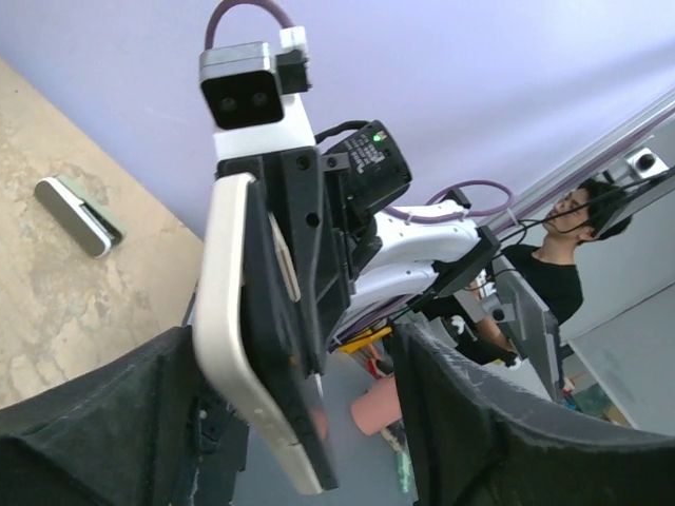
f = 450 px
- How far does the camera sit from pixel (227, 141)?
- about 10.7 inches
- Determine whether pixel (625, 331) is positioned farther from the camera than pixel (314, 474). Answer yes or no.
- yes
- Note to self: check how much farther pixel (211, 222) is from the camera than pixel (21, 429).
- about 2.8 inches
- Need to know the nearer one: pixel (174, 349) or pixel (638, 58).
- pixel (174, 349)
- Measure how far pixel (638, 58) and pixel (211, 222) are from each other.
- about 31.8 inches
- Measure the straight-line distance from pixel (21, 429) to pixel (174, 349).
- about 2.3 inches
